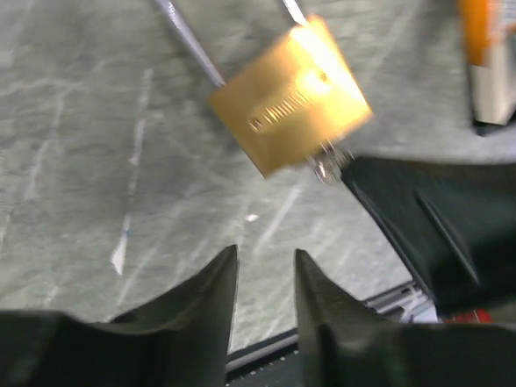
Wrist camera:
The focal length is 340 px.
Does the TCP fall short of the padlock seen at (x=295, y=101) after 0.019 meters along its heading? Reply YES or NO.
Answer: YES.
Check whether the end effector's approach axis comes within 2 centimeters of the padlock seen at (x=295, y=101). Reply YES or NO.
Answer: NO.
